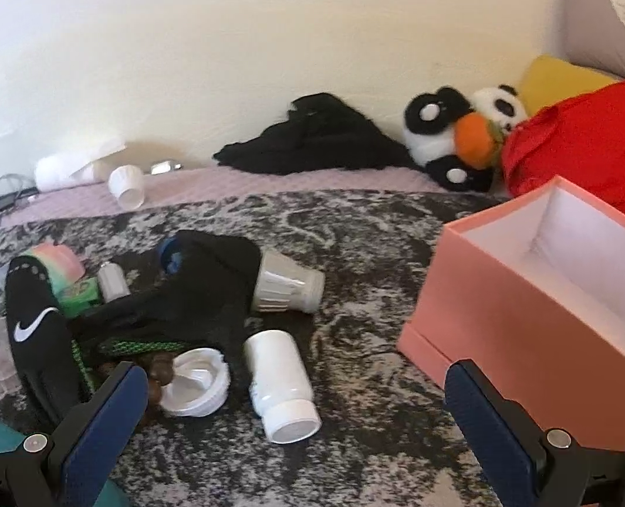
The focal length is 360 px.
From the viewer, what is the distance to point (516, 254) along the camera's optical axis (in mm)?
441

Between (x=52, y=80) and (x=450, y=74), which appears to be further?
(x=450, y=74)

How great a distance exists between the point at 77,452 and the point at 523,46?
99.7 cm

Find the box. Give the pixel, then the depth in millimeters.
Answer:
(569, 351), 175 millimeters

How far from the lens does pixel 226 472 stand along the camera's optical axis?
20.9cm

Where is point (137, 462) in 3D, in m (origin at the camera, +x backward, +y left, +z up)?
(-0.203, 0.123, -0.149)

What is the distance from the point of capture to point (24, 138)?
58.3 cm

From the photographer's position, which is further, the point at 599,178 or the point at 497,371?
the point at 599,178

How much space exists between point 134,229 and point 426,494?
45.8cm

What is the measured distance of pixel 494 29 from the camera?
63.4cm

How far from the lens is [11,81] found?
0.505 metres

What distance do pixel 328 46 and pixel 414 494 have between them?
2.355ft

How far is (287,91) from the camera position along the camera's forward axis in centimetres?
66.7

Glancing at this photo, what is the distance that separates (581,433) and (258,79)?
722 millimetres

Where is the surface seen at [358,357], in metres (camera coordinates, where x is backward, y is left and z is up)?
(-0.305, -0.041, -0.091)

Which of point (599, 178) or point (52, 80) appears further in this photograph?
point (52, 80)

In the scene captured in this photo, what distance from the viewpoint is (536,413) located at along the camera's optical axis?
20.0 centimetres

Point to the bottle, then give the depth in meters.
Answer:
(279, 383), 0.237 meters

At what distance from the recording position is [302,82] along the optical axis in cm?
66.3
